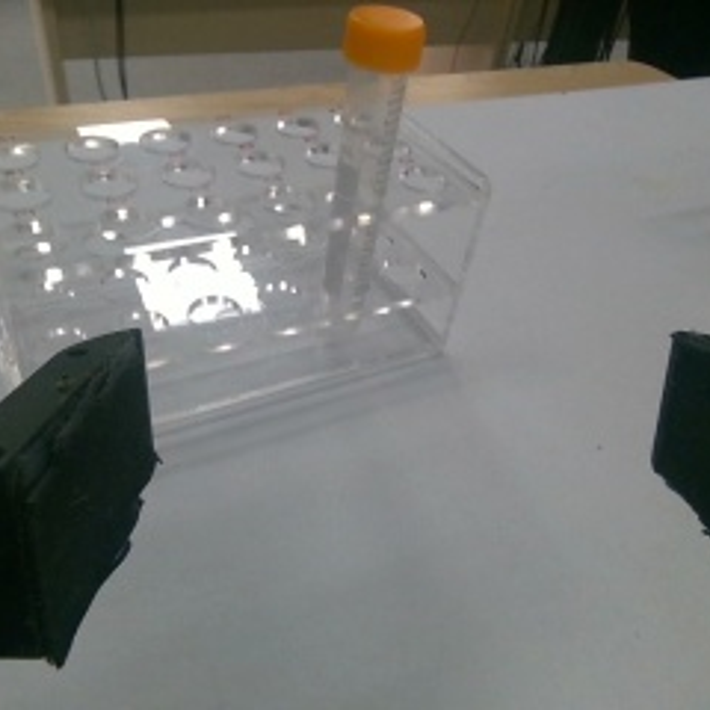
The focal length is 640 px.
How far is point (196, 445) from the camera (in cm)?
21.0
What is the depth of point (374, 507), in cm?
20.0
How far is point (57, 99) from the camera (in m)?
1.430
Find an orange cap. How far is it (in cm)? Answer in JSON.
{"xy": [383, 45], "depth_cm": 16.4}
